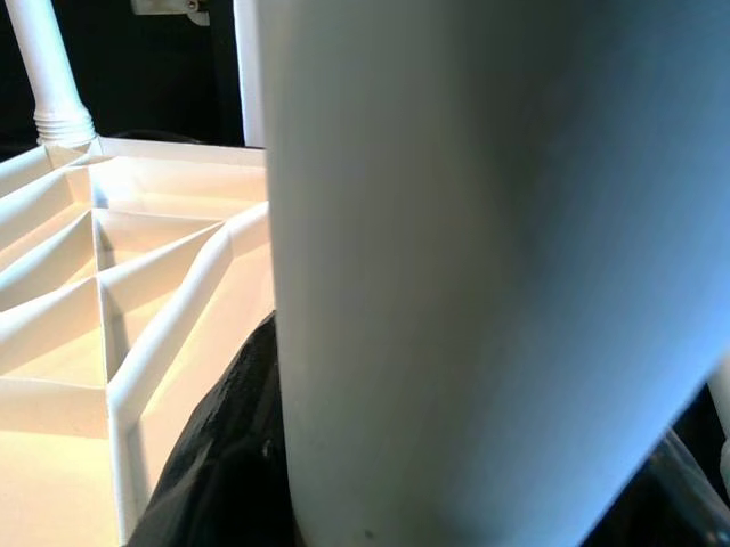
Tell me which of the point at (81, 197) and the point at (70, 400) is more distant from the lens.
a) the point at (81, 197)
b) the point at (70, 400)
a) the point at (81, 197)

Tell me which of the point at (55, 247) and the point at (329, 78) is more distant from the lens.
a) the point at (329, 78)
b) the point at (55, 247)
b) the point at (55, 247)

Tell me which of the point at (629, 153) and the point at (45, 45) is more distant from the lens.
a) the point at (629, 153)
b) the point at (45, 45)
b) the point at (45, 45)

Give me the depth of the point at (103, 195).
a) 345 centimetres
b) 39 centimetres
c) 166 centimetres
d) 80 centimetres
b) 39 centimetres

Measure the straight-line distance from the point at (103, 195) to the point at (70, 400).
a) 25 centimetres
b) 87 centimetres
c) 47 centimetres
a) 25 centimetres

